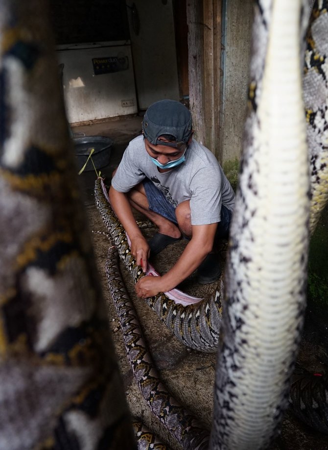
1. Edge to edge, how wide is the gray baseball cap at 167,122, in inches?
around 6.8 inches
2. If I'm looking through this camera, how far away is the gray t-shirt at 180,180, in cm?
around 188.1 centimeters
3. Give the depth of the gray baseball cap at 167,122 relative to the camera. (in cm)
around 163.2 centimeters
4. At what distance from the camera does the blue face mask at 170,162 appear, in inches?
around 68.7 inches
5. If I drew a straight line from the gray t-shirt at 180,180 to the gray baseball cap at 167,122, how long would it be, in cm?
around 32.0 centimeters
